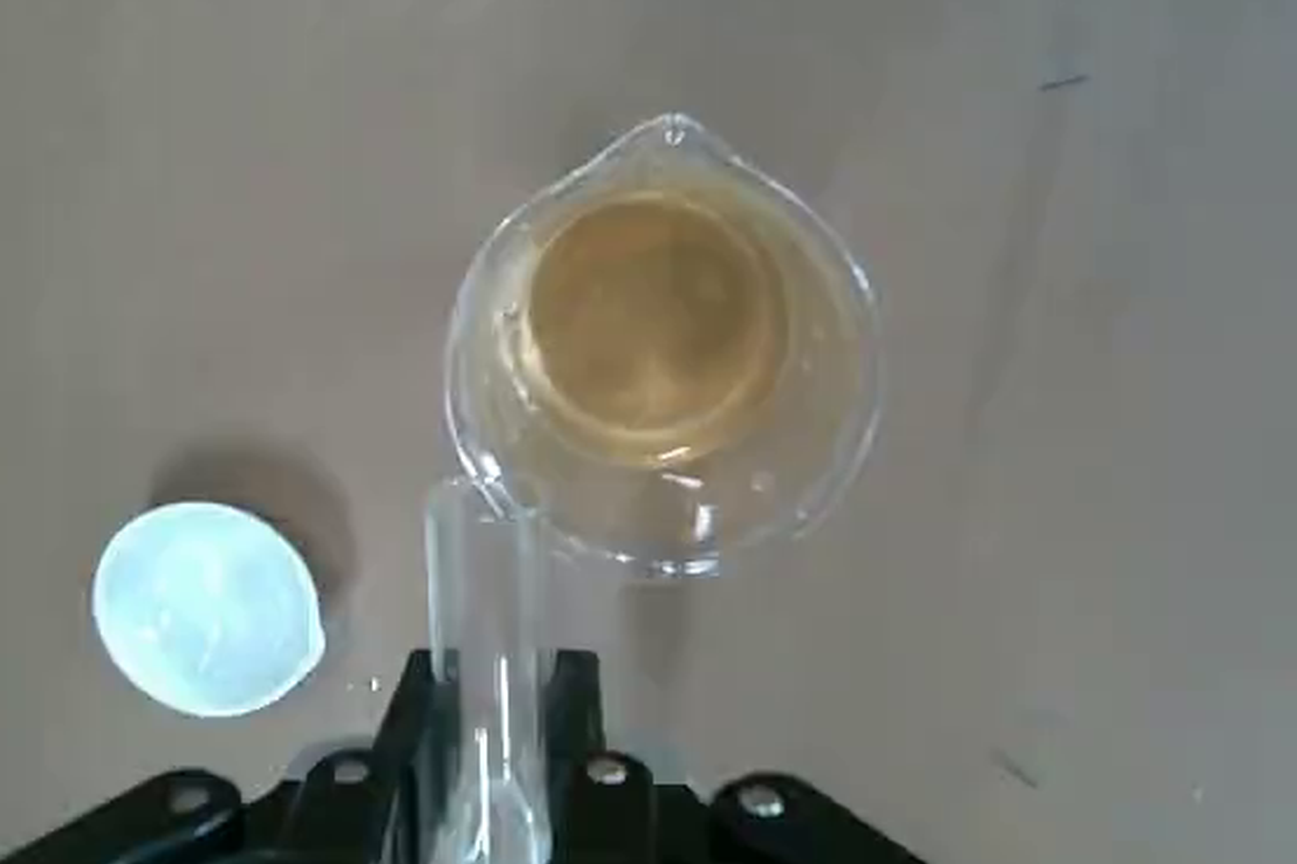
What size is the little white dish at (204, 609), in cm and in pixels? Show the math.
Actual size ≈ 6.6 cm
Edges: (156, 509), (257, 710)
Apparent size = √((257 − 156)² + (710 − 509)²) = 225 px
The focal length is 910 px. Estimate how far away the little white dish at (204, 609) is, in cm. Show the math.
Distance from the camera = focal length × actual size ÷ apparent size = 910 × 6.6 ÷ 225 = 26.7 cm
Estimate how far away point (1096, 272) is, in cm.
24.7
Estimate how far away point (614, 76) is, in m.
0.241
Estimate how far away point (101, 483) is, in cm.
27.9
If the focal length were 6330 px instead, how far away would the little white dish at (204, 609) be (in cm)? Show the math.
Distance from the camera = focal length × actual size ÷ apparent size = 6330 × 6.6 ÷ 225 = 185.7 cm
